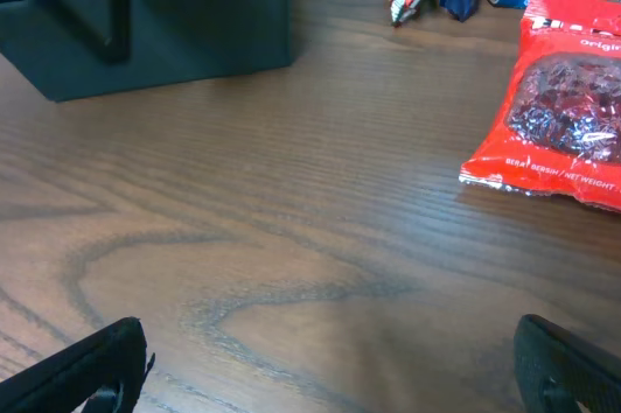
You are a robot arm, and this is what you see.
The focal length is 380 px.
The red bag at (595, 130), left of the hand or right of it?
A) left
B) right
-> B
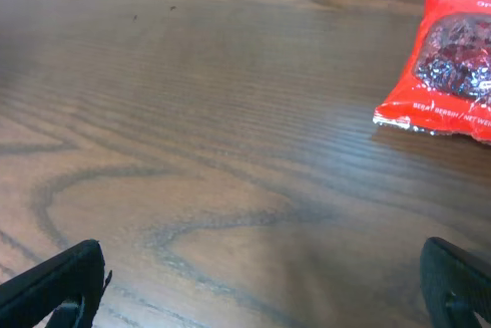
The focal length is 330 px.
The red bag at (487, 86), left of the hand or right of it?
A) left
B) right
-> B
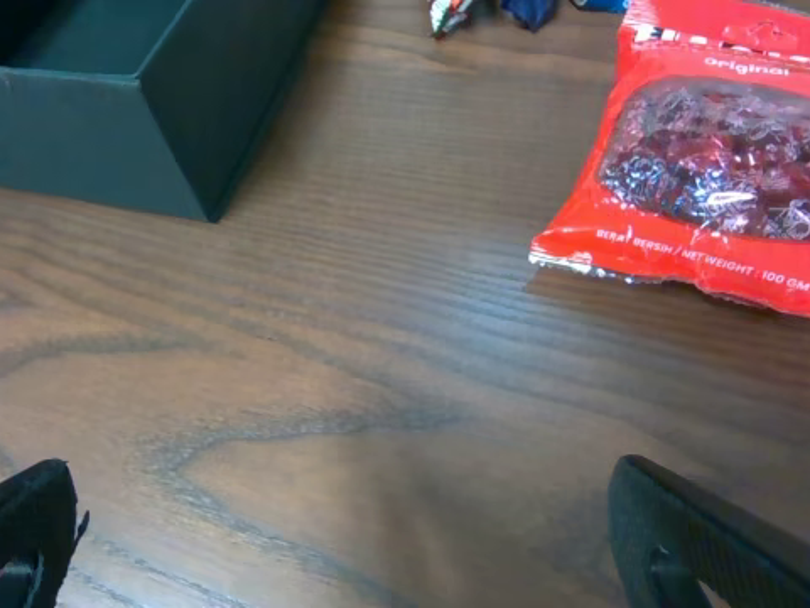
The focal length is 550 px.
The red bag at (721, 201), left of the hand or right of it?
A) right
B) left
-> A
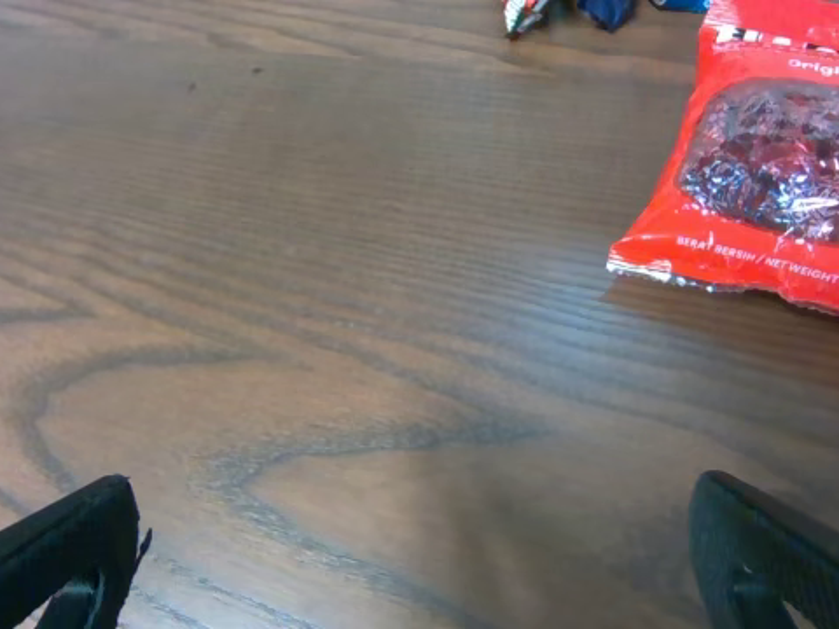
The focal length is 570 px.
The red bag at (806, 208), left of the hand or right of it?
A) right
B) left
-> A
